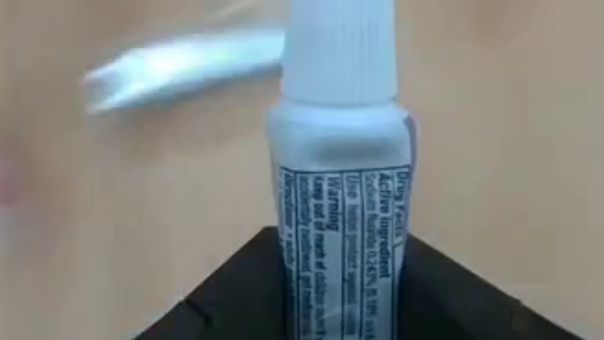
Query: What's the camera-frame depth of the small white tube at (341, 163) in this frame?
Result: Around 8.3 centimetres
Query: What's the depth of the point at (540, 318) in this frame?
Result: Around 7.3 centimetres
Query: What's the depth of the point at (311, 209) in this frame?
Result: Around 8.5 centimetres
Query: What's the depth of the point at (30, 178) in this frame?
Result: Around 20.6 centimetres
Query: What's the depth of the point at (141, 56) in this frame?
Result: Around 20.1 centimetres
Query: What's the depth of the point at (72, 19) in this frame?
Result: Around 20.7 centimetres
